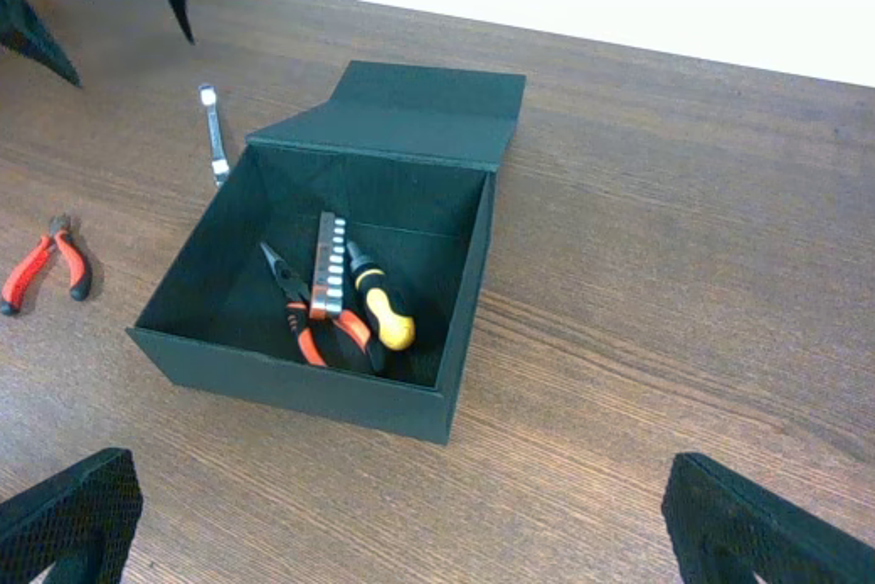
<question>With a tolerance of 4.3 centimetres, is the gripper pointed at the dark green box at (384, 157)?</question>
<answer>Yes</answer>
<question>What is the projected distance from the fingertips to the screwdriver at (392, 323) along the approach direction?</question>
<answer>26.6 centimetres</answer>
<question>Which way is the screwdriver at (392, 323) from the fingertips, left or right, and how far?</question>
<answer>0.7 centimetres left</answer>
<question>From where this photo was taken, how far away is the dark green box at (384, 157)?</question>
<answer>41.3 centimetres</answer>
